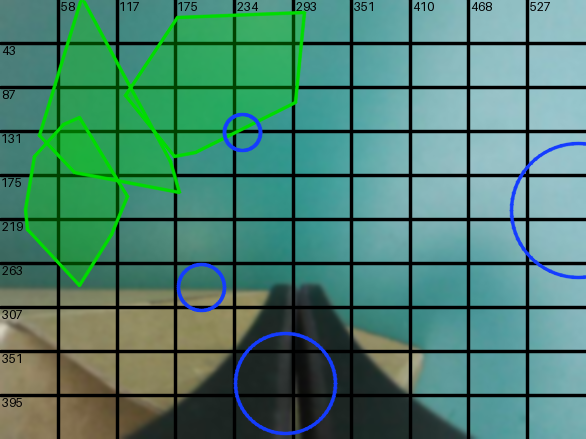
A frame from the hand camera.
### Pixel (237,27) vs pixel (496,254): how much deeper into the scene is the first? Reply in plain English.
Along the optical axis, pixel (237,27) lies beyond pixel (496,254) by 0.081 meters.

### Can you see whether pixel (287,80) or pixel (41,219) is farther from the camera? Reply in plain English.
Given pixel (287,80) and pixel (41,219), the farther one from the lens is pixel (41,219).

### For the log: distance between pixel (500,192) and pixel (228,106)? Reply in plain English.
From pixel (500,192) to pixel (228,106) it is 0.191 meters.

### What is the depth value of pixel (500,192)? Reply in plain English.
From the viewpoint of this photo, pixel (500,192) is 0.255 meters away.

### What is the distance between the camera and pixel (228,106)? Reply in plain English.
Relative to the camera, pixel (228,106) sits at a depth of 0.330 meters.

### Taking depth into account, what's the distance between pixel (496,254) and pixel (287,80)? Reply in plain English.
Measured in 3D, the distance from pixel (496,254) to pixel (287,80) is 0.174 meters.

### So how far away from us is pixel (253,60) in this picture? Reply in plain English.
The camera sees pixel (253,60) at a depth of 0.327 meters.

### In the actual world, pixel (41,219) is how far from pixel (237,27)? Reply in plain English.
The straight-line distance between pixel (41,219) and pixel (237,27) is 0.227 meters.

